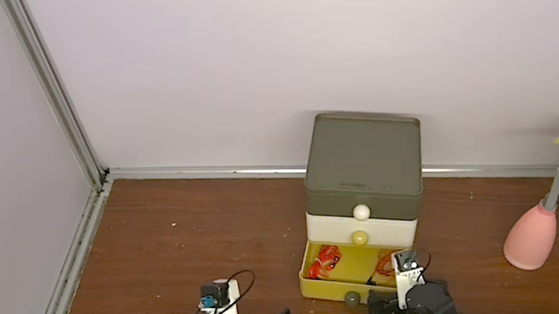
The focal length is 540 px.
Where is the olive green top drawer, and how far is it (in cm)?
(384, 193), 92.4 cm
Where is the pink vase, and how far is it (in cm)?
(530, 243), 103.1 cm
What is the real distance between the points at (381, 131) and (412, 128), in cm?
5.9
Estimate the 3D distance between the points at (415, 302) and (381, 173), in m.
0.267
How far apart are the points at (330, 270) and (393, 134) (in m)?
0.285
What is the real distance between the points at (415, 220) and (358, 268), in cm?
17.0
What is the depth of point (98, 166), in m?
1.252
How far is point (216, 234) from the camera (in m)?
1.138
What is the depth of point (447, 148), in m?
1.259
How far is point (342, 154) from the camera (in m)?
0.970
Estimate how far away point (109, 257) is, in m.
1.108
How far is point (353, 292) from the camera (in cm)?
99.3
